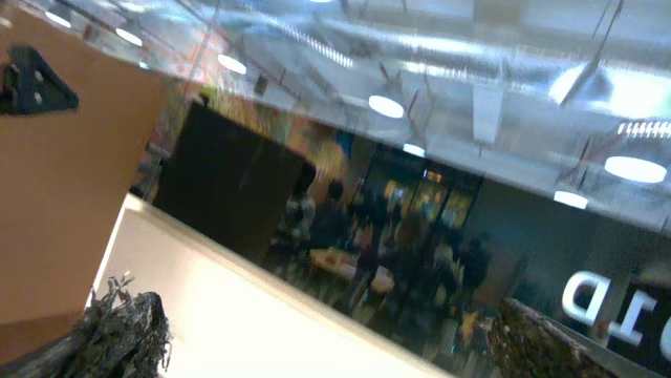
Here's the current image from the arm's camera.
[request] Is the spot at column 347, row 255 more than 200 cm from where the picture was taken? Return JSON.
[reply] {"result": true}
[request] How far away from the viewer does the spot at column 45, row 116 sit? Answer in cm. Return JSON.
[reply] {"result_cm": 82.0}
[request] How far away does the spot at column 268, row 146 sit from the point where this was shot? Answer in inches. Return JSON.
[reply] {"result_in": 59.3}
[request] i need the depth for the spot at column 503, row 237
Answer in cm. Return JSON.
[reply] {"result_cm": 323.3}
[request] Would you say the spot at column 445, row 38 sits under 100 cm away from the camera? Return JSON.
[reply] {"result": false}
